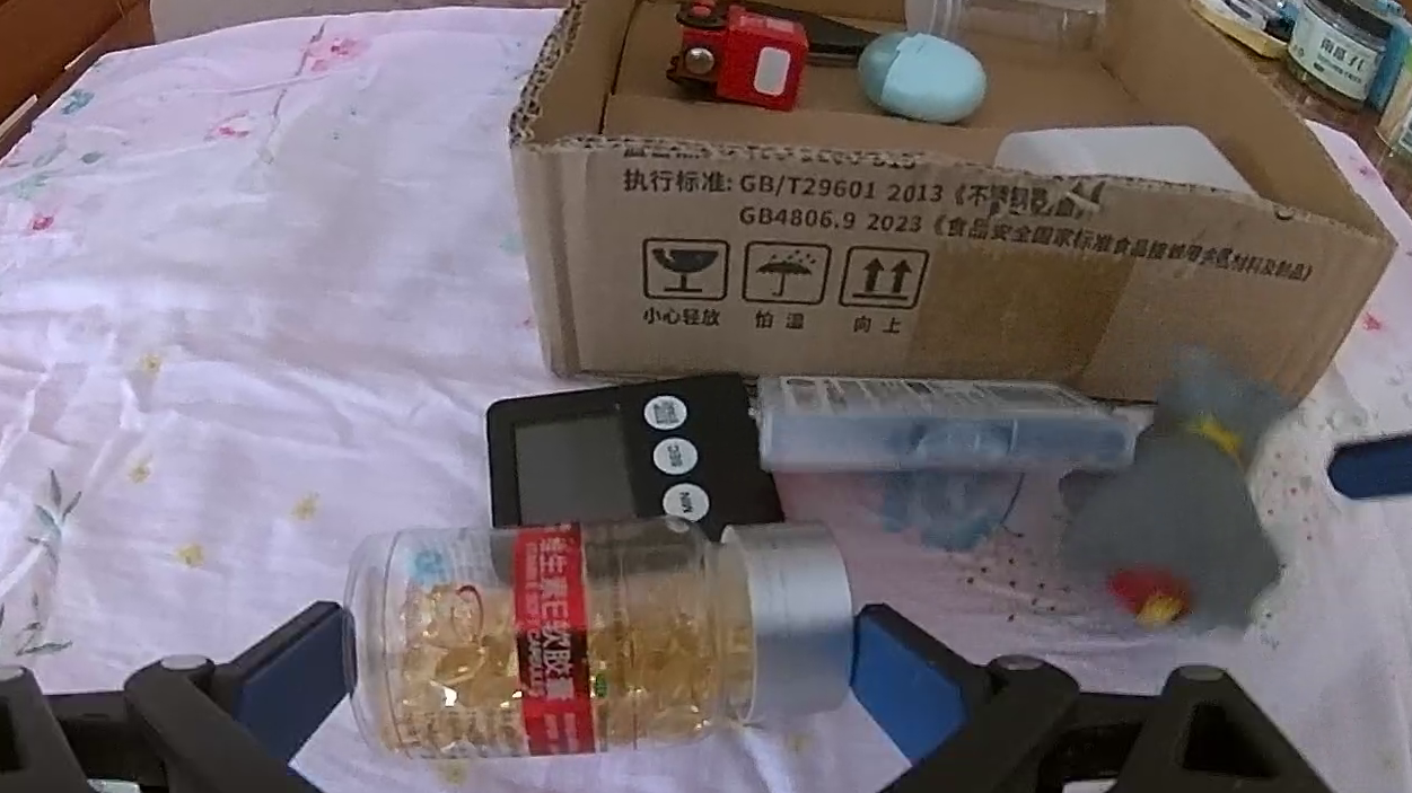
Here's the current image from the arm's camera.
Q1. Using only one horizontal arrow key, which one, left or right, walks a crosshair from the silver cap at pixel 803,616 onto the pill bottle at pixel 577,636?
A) right
B) left
A1. B)

Q2. Suppose a radar at the camera lens pinged once. Would the echo off the red toy arrive after the echo off the pill bottle at pixel 577,636?
A) yes
B) no
A2. A)

Q3. Turning the picture 90 degrees anticlockwise into portrait, which half would hold the cloth at pixel 219,332, the top or bottom?
A) bottom
B) top
A3. A)

Q4. If y counts upward from the bottom of the image, does max(y of the red toy, y of the silver cap at pixel 803,616) equal the y of the red toy?
A) yes
B) no
A4. A)

Q5. If someone wrongly assumed the red toy and the silver cap at pixel 803,616 were equally far from the camera, would they underestimate or overestimate how big the red toy is compared with the silver cap at pixel 803,616?
A) underestimate
B) overestimate
A5. A)

